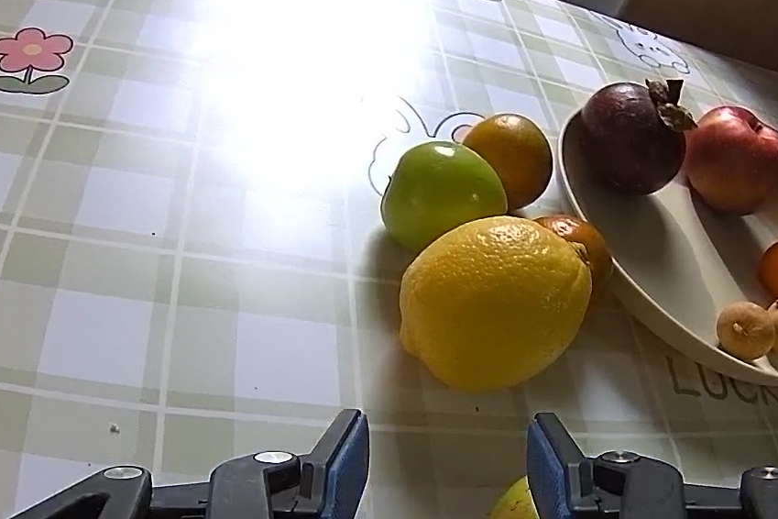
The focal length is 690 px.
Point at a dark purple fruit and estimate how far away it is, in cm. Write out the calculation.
Position in the image: (633, 144)
Edges: (635, 82), (638, 194)
Size in the image = √((638 − 635)² + (194 − 82)²) = 112 px
True size ≈ 5.8 cm
Distance = focal length × true size / size in the image = 690 × 5.8 / 112 = 35.7 cm
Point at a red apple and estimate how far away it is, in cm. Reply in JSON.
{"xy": [740, 160], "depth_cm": 35.4}
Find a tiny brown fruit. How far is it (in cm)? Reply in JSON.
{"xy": [745, 331], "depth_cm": 29.3}
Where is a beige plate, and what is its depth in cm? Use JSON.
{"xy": [684, 260], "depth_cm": 34.2}
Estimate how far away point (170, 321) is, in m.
0.217
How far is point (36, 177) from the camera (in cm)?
23.1
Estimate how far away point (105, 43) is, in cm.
29.5
